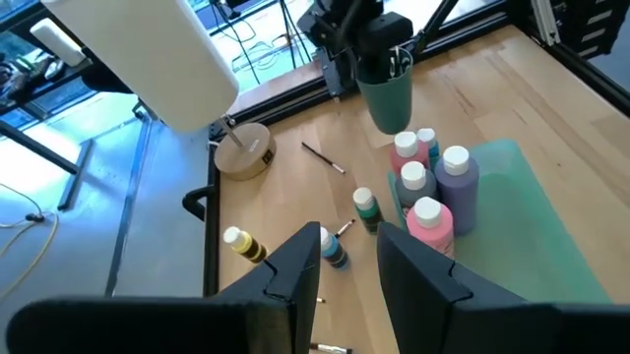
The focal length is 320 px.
Moving the teal cup toward the green tray at x=519, y=250: is that a move to the left or to the right in this view? Right.
Image question: is the teal cup up or down from the green tray at x=519, y=250? Up.
Does a forward move of 10 centimeters take the gripper's fingertips past the green tray at x=519, y=250? Return a boolean. False
